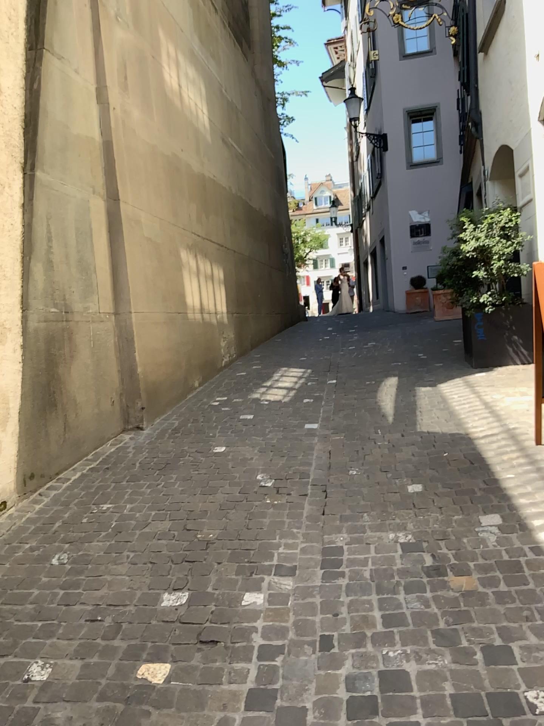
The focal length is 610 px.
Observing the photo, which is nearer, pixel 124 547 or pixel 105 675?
pixel 105 675

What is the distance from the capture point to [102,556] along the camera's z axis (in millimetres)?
2891

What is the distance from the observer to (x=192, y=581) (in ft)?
8.59

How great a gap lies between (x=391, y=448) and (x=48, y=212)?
2772 millimetres

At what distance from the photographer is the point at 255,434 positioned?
4.68 m

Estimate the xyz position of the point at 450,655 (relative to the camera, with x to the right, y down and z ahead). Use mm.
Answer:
(592, 981, 2031)

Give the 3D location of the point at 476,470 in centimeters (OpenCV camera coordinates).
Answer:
(116, 63, 348)

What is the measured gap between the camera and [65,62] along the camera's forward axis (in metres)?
4.38

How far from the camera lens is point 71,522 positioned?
10.8 ft

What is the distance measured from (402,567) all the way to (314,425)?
226cm

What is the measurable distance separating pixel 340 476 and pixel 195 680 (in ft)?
5.99

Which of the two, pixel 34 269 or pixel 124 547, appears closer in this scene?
pixel 124 547

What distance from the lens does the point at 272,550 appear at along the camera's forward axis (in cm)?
285

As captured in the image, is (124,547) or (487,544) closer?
(487,544)

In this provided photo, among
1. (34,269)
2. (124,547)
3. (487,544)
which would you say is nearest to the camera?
(487,544)

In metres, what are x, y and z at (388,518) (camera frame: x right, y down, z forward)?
(0.58, 0.79, 3.05)

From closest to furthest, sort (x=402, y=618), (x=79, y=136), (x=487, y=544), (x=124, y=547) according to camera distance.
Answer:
(x=402, y=618) → (x=487, y=544) → (x=124, y=547) → (x=79, y=136)

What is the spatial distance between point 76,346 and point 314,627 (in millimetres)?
2797

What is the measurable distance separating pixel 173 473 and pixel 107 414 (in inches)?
43.3

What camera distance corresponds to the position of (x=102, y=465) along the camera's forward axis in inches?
164

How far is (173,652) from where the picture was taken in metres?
2.18

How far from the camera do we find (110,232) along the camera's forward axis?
4883 mm

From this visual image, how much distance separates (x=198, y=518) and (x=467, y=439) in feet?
6.17
